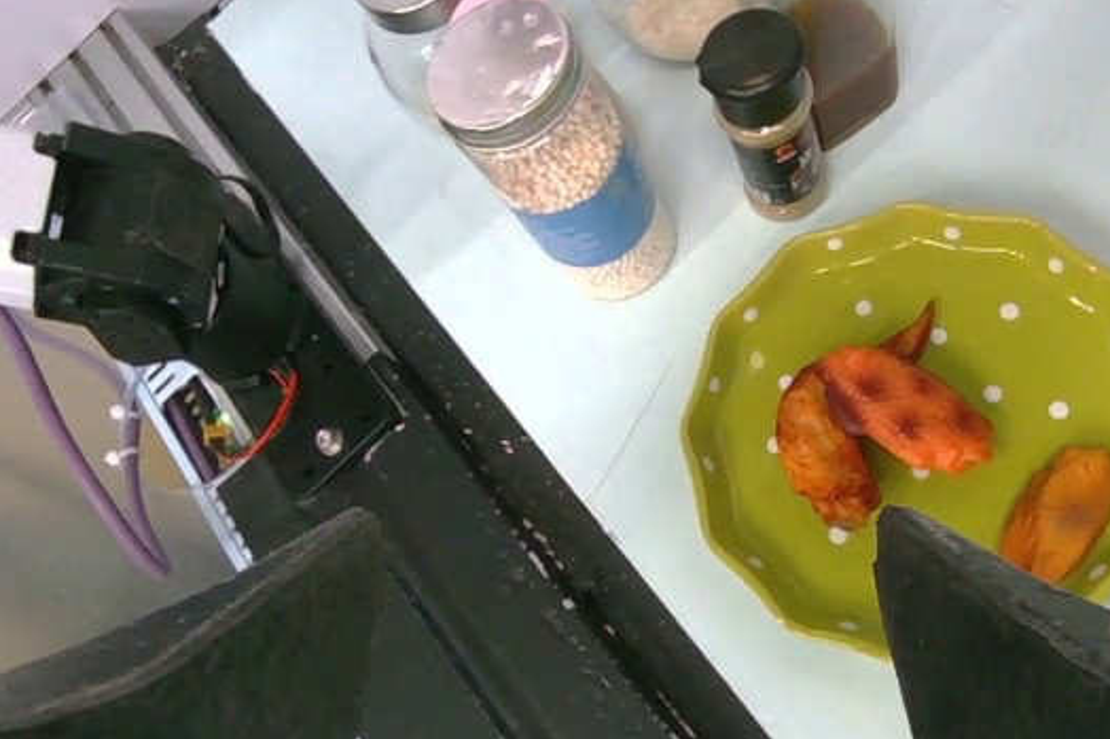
distance between the small black-capped spice jar at [753, 49] and the bead-filled jar at [522, 100]	93 mm.
the bead-filled jar at [522, 100] grasp width	58 mm.
the small black-capped spice jar at [753, 49] width	37 mm.
